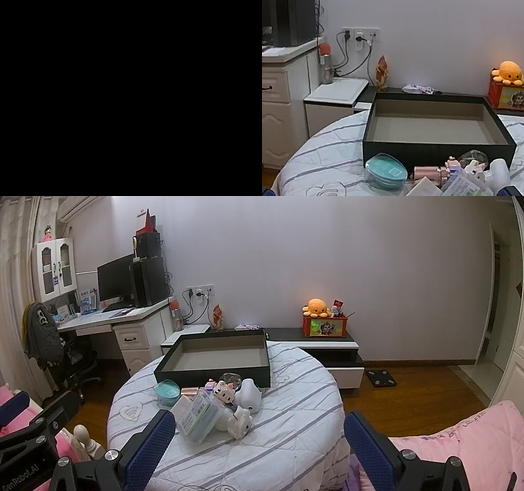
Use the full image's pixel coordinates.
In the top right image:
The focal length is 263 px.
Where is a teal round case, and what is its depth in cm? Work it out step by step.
Location: (385, 170)
Edge pixels: (365, 163), (405, 182)
Apparent size = √((405 - 365)² + (182 - 163)²) = 44 px
Physical size ≈ 7.2 cm
Distance from the camera = focal length × physical size / apparent size = 263 × 7.2 / 44 = 43.0 cm
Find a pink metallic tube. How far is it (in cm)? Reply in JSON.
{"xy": [428, 173], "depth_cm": 39.5}
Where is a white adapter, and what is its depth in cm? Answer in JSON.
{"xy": [421, 195], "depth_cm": 35.9}
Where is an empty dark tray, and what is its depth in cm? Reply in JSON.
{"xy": [385, 122], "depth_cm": 62.8}
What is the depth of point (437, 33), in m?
1.575
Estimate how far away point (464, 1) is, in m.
1.465
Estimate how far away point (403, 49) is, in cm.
165.3
